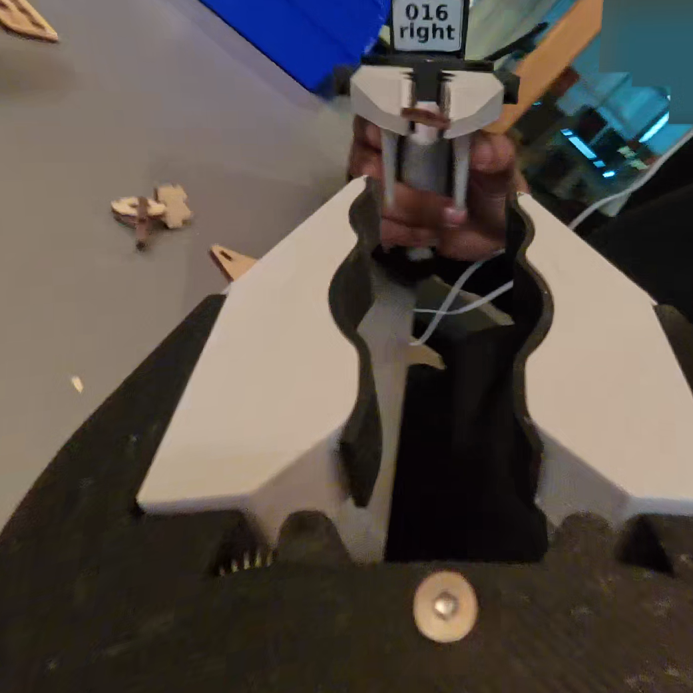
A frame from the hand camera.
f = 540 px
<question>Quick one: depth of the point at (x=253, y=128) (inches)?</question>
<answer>About 13.4 in.</answer>
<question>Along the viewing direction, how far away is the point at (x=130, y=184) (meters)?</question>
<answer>Depth: 0.229 m.</answer>
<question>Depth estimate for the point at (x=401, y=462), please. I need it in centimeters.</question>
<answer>It's roughly 23.6 cm from the lens.</answer>
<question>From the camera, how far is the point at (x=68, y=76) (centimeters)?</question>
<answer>That's 25.0 cm.</answer>
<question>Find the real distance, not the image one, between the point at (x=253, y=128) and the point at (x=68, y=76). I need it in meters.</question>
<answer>It's about 0.113 m.</answer>
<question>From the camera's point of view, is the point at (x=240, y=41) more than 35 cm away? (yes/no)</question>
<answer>Yes</answer>
